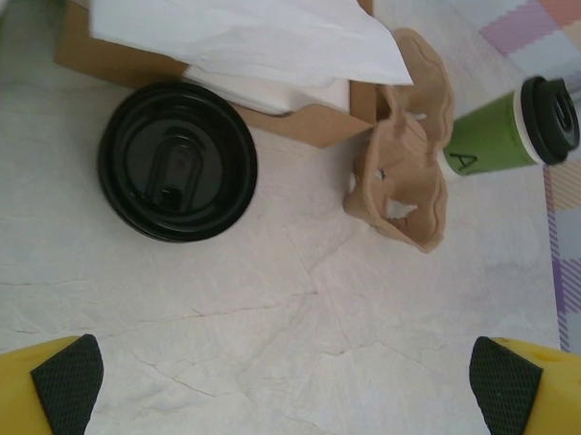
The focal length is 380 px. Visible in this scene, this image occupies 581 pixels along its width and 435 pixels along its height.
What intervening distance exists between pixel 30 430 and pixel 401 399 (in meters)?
0.328

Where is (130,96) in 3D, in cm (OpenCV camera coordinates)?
(-8.3, -6.3, 19.4)

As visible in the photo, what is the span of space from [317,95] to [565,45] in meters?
0.546

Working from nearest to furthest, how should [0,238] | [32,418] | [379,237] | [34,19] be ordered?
[32,418] → [0,238] → [34,19] → [379,237]

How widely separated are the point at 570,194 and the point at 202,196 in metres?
0.696

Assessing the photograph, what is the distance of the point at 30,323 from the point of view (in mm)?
184

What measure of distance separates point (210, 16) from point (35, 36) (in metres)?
0.098

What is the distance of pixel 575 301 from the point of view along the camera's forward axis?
621 mm

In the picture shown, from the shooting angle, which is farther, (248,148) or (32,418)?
(248,148)

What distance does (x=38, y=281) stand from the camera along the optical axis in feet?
0.619

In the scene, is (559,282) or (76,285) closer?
(76,285)

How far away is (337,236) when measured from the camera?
0.321 metres

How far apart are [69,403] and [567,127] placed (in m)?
0.430

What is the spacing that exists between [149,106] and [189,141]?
3.2cm

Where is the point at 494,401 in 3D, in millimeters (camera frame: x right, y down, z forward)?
(46, 42, 86)

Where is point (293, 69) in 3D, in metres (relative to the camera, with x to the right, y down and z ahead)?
(0.002, -0.087, 0.220)

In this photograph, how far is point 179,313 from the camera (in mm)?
230

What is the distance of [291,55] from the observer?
0.225 metres

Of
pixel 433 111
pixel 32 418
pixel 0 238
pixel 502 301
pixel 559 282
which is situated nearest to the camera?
pixel 32 418

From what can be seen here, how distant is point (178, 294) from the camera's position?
9.10 inches

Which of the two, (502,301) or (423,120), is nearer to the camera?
(423,120)

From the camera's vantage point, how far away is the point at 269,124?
27.9cm

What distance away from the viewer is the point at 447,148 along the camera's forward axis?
41.8cm
